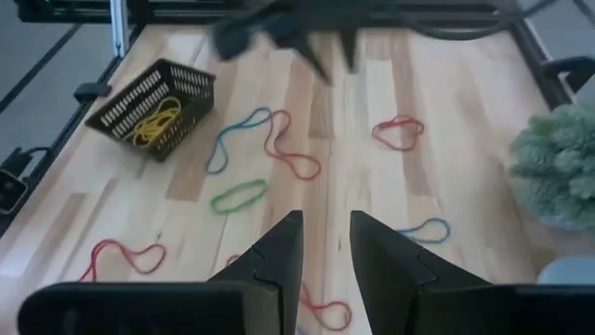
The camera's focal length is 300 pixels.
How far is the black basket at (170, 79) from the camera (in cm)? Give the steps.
Real size ~ 15.0 cm
Edge pixels: (123, 142), (193, 67)
Size in pixels = sqrt((193 - 123)**2 + (142 - 67)**2) = 103 px
Distance = focal length * real size / size in pixels = 300 * 15.0 / 103 = 43.7 cm
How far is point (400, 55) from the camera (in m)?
0.54
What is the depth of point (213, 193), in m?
0.39
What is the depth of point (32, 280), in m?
0.34
